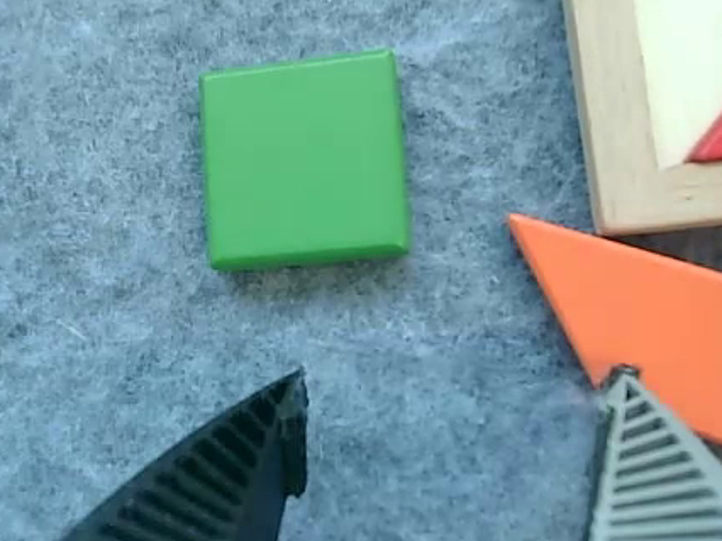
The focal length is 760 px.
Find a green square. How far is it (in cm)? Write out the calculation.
Position in the image: (304, 156)
Edge pixels: (294, 61), (311, 262)
Apparent size = √((311 - 294)² + (262 - 61)²) = 202 px
True size ≈ 3.4 cm
Depth = focal length × true size / apparent size = 760 × 3.4 / 202 = 12.8 cm
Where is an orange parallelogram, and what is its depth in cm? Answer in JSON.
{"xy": [716, 358], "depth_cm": 11.7}
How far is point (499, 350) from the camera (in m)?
0.13
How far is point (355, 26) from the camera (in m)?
0.14
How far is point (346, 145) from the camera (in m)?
0.13
